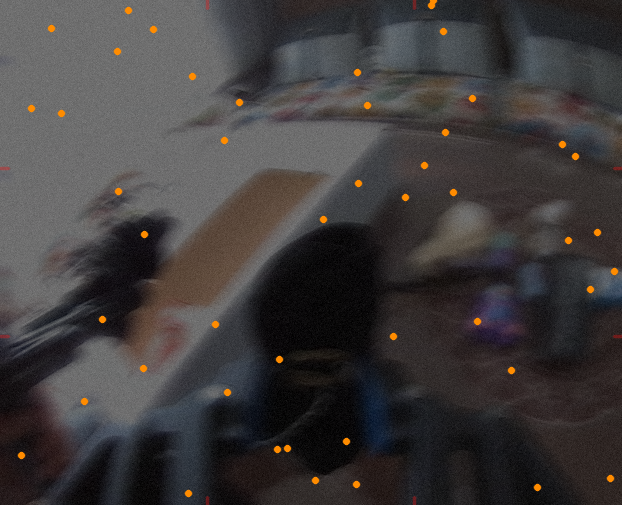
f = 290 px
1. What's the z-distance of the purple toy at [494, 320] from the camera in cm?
22.9 centimetres.
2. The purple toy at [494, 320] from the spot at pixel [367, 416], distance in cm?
22.0 centimetres.
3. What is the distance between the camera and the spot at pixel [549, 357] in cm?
17.1 centimetres.
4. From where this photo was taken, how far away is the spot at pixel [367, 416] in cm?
7.8 centimetres.
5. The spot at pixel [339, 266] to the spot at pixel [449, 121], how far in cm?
86.5 centimetres.
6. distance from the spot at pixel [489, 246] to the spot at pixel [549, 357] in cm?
14.1 centimetres.
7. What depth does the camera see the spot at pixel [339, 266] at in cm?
9.6 centimetres.
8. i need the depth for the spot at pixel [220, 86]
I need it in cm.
130.6 centimetres.
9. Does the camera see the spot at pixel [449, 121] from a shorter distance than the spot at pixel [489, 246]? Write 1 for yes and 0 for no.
0
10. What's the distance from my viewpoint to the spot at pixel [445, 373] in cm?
23.2 centimetres.
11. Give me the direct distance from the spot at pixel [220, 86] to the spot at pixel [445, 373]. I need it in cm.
160.0 centimetres.
